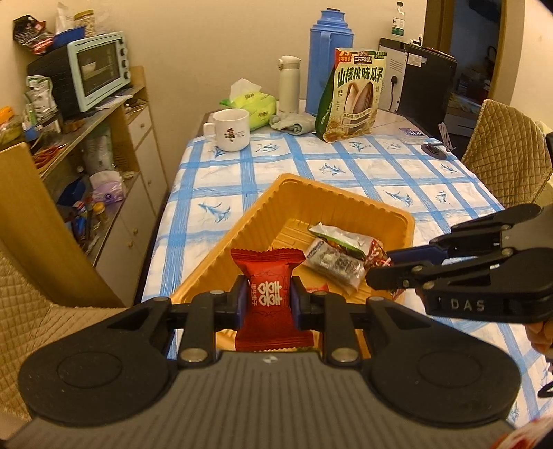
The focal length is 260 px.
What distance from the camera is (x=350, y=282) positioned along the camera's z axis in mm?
300

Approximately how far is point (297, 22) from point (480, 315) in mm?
1302

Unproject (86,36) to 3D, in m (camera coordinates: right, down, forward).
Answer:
(-0.721, -0.718, 0.620)

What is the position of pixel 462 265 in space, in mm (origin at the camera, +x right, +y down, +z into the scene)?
(109, 27, 114)

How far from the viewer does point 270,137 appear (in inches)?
25.04

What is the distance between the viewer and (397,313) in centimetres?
8.0

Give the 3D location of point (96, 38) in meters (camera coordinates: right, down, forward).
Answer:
(-0.690, -0.715, 0.654)

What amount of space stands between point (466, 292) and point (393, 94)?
3.826ft

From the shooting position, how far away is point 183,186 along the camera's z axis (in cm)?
47.8

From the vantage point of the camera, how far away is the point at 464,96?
2773 mm

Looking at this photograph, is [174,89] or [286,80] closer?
[286,80]

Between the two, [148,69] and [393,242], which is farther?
[148,69]

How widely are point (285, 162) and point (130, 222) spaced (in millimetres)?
783

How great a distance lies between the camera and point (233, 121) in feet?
1.709

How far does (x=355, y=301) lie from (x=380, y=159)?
399mm

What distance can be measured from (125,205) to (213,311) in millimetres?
1037

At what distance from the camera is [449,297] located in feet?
0.348

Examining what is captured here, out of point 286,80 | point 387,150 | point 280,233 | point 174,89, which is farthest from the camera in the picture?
point 174,89

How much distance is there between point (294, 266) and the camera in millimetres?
148

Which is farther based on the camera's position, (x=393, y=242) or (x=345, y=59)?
(x=345, y=59)

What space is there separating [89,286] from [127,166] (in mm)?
586

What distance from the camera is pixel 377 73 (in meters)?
0.543

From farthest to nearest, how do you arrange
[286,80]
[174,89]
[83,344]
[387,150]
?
1. [174,89]
2. [286,80]
3. [387,150]
4. [83,344]
